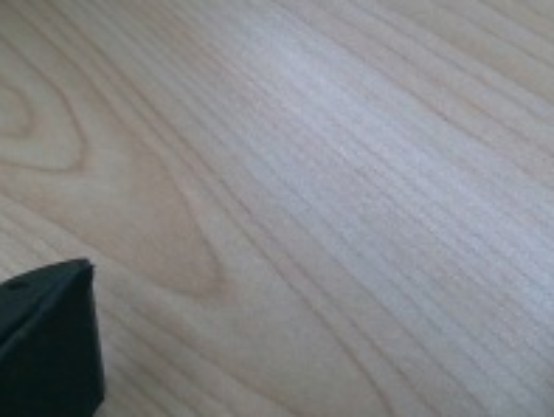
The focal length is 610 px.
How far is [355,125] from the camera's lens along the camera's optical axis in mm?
122

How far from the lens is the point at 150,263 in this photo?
111mm

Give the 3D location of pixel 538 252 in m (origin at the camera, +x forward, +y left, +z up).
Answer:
(0.109, -0.048, -0.008)

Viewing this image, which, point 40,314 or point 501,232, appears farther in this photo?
point 501,232

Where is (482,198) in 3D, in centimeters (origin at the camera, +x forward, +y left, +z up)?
(11.4, -3.9, 0.2)

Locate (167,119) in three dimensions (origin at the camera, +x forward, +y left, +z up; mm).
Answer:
(124, 21, 17)

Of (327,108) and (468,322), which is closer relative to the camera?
(468,322)

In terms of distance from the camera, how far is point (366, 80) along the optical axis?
12.7 centimetres

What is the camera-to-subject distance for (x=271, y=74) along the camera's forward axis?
0.128 metres

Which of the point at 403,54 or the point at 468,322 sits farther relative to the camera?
the point at 403,54

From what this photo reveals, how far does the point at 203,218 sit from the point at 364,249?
0.030 metres

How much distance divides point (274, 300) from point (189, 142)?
0.119ft

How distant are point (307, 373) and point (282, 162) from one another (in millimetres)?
41

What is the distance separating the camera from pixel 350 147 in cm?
12.0

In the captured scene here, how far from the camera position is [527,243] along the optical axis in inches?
4.32

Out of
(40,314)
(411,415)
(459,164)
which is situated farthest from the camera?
(459,164)

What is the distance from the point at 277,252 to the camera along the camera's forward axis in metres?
0.111

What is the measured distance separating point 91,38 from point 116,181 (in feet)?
0.117

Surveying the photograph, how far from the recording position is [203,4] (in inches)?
5.39

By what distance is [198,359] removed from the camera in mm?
103

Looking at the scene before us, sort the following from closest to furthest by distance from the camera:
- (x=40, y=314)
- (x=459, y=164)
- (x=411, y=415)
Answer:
(x=40, y=314)
(x=411, y=415)
(x=459, y=164)
